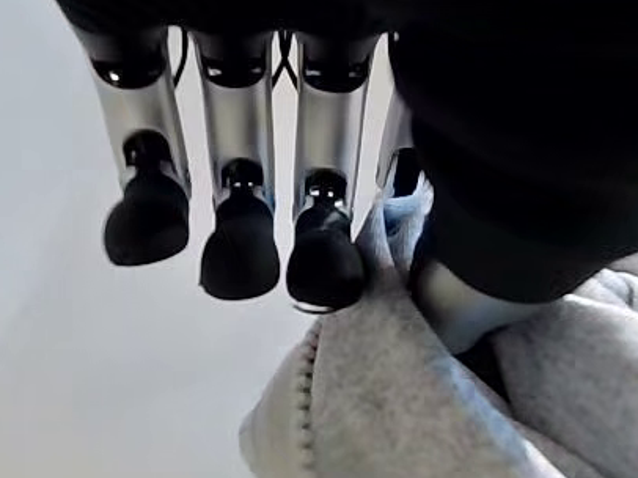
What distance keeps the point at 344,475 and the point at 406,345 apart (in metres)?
0.03

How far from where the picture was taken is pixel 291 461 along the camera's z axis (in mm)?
109

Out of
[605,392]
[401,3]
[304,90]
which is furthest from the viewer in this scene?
[304,90]

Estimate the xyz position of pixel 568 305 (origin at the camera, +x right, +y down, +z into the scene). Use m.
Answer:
(0.049, 0.013, 0.100)

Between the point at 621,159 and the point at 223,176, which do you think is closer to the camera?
the point at 621,159

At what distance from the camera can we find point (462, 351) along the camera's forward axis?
11.0 cm

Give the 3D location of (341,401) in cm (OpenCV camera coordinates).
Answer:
(0.5, 3.5, 10.3)

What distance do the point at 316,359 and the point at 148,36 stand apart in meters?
0.08

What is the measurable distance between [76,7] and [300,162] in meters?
0.07

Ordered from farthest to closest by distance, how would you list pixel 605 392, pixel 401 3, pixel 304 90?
pixel 304 90
pixel 605 392
pixel 401 3

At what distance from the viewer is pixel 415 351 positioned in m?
0.10

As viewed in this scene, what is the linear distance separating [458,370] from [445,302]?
0.043ft

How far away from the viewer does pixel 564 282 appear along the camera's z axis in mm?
82

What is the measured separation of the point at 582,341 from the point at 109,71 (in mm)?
108

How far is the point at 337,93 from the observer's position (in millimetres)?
123

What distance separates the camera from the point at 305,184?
5.58 inches

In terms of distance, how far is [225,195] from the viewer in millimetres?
139

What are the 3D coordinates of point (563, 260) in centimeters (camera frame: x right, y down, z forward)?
(3.6, 0.3, 7.6)

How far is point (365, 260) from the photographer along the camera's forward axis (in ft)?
0.38

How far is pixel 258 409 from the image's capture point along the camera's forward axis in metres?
0.12

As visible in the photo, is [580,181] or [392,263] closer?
[580,181]

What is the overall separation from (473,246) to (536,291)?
0.01 metres

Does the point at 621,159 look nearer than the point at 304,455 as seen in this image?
Yes
